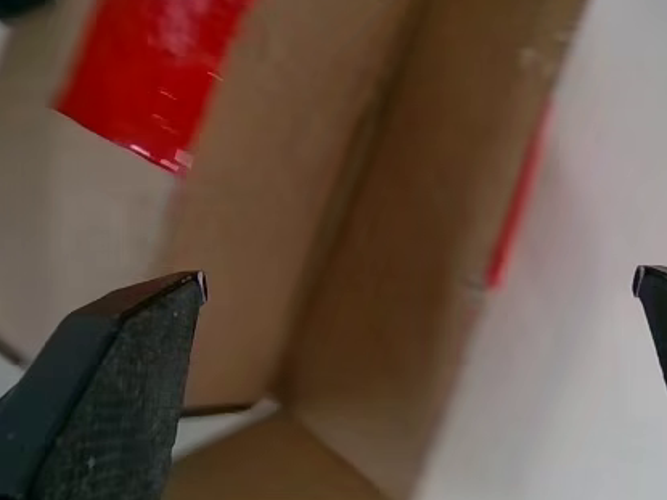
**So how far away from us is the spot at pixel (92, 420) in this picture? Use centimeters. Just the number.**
6.8

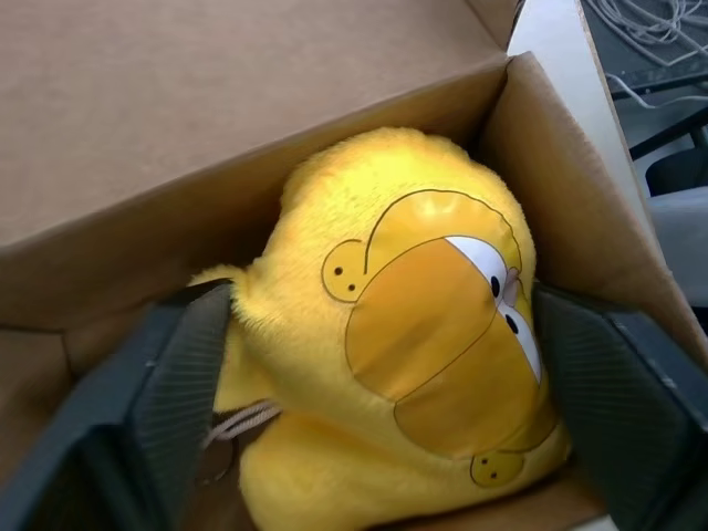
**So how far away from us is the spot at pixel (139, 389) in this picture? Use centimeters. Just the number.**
6.0

